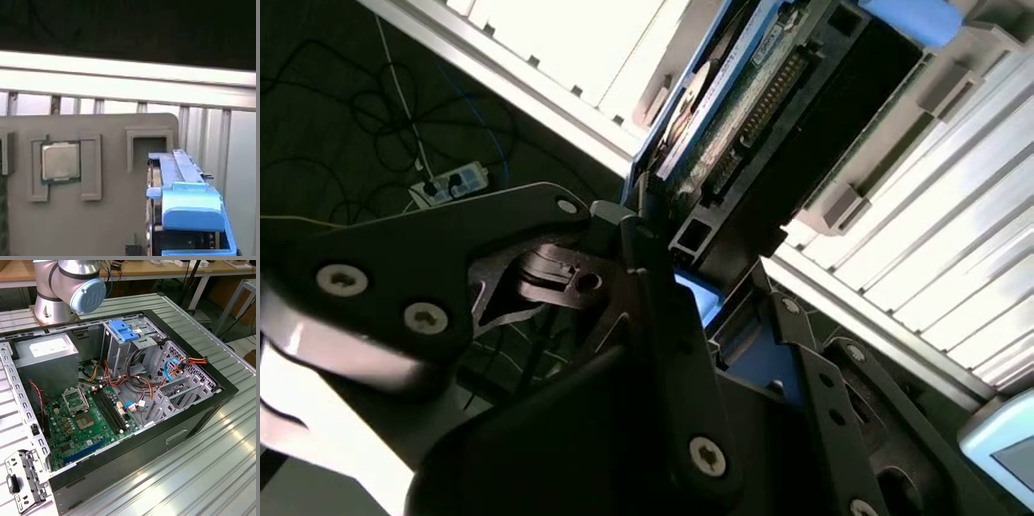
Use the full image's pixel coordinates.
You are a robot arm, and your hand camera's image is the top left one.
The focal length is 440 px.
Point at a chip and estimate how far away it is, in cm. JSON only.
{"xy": [58, 161], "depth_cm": 38.9}
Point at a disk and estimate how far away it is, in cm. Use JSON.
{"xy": [188, 205], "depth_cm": 13.2}
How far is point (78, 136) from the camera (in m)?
0.396
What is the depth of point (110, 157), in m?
0.399
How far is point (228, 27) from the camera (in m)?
1.268
